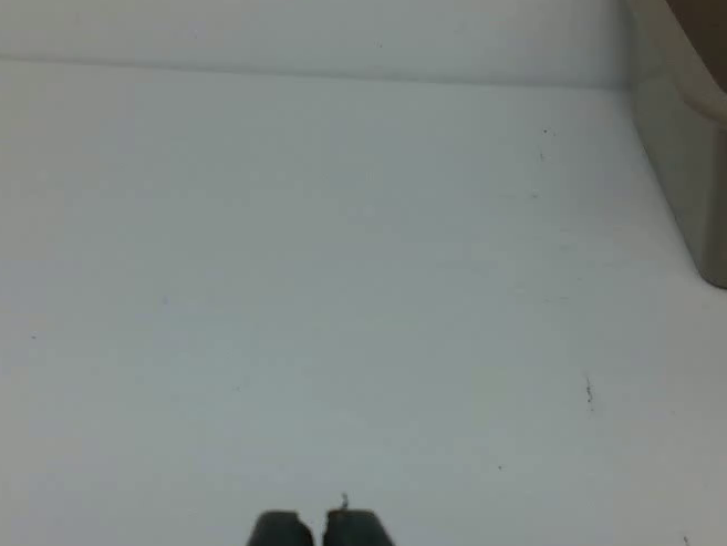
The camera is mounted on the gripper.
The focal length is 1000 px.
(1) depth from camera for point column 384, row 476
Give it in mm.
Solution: Approximately 324 millimetres.
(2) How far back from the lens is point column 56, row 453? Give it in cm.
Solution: Approximately 32 centimetres.
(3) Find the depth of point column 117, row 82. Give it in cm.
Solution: Approximately 55 centimetres.
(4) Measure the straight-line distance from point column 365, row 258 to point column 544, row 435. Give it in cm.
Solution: Approximately 12 centimetres.
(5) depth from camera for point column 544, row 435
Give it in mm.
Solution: Approximately 350 millimetres.
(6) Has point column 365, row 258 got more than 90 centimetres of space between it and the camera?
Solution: Nope.
